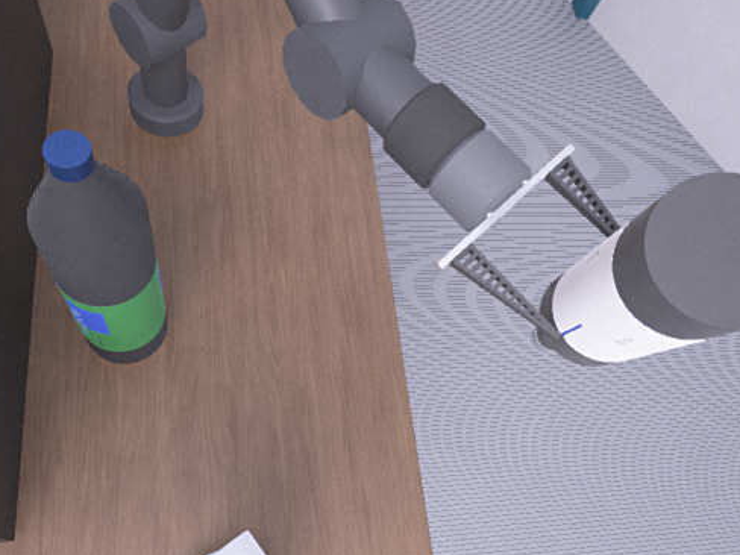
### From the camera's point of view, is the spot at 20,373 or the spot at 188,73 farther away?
spot at 188,73

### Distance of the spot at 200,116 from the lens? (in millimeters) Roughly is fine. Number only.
800

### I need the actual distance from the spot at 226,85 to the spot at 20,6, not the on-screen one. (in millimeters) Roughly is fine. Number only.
257

